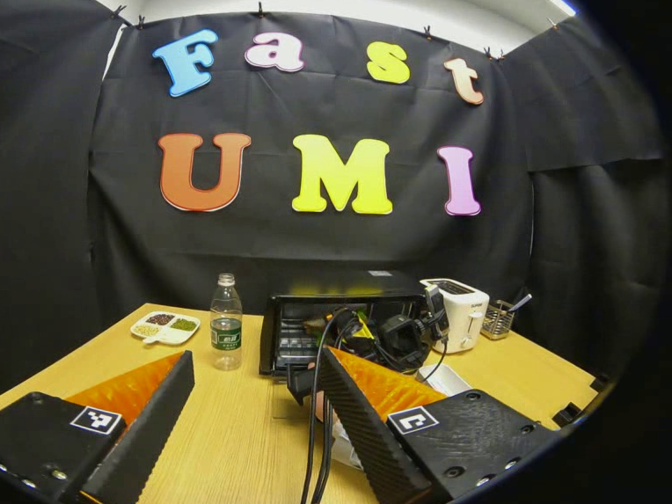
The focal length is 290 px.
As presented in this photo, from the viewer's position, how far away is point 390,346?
16.00 inches

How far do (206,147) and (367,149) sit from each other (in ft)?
1.737

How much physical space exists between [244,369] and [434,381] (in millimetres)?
364

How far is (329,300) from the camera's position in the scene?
451 millimetres

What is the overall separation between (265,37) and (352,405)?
1.177 metres

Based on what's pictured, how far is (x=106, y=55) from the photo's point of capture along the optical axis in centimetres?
48.6

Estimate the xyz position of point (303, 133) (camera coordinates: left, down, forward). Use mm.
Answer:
(89, -433, 831)

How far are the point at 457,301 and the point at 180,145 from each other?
90.5 cm

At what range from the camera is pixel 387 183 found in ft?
2.979

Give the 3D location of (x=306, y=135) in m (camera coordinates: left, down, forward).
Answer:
(0.078, -0.426, 0.833)

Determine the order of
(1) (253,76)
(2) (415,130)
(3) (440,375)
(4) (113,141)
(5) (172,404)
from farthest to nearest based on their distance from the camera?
(2) (415,130) → (1) (253,76) → (4) (113,141) → (3) (440,375) → (5) (172,404)

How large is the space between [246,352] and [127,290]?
544 millimetres

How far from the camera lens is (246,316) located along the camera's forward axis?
2.371 feet

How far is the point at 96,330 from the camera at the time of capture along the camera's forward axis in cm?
66.6

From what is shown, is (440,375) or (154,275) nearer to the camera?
(440,375)

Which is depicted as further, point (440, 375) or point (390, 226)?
point (390, 226)

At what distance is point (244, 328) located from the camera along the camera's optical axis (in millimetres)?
644

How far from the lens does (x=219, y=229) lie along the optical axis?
31.28 inches

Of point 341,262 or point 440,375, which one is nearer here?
point 440,375

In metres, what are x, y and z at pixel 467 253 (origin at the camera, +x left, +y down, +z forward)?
(-0.492, 0.016, 0.962)

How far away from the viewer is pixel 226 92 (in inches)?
28.95

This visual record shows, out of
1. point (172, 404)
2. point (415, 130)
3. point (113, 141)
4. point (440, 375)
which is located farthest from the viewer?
point (415, 130)

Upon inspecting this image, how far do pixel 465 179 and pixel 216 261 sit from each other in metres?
0.922
